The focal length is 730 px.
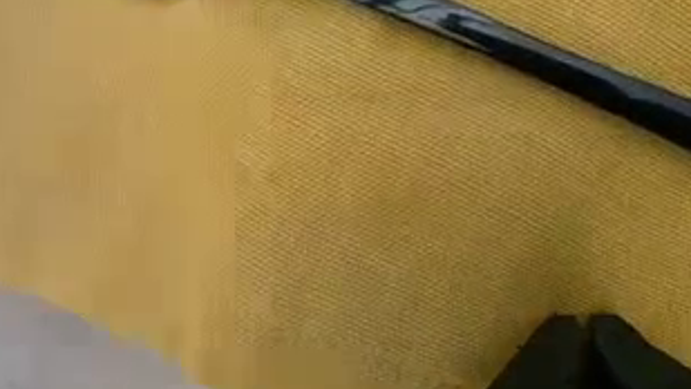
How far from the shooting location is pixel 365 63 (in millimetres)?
102

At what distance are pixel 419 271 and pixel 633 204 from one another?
0.032 metres

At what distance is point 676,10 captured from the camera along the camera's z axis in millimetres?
91

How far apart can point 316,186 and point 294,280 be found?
0.014m

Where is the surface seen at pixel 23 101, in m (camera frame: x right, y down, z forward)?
(-0.044, -0.013, 0.113)

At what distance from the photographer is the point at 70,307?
4.67 inches

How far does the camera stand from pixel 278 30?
104mm

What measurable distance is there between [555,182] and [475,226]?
13 millimetres

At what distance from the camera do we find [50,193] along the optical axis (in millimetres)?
115

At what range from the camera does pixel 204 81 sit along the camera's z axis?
108 millimetres

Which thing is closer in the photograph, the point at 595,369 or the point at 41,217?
the point at 595,369

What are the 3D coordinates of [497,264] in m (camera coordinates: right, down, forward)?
(0.022, 0.010, 0.102)

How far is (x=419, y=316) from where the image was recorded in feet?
0.348

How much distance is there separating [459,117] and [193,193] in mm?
40

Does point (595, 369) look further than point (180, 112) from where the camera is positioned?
No

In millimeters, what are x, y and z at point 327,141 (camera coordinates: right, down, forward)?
(-2, -7, 105)

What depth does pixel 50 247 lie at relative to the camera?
4.59 inches

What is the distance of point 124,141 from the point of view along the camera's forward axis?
11.2cm
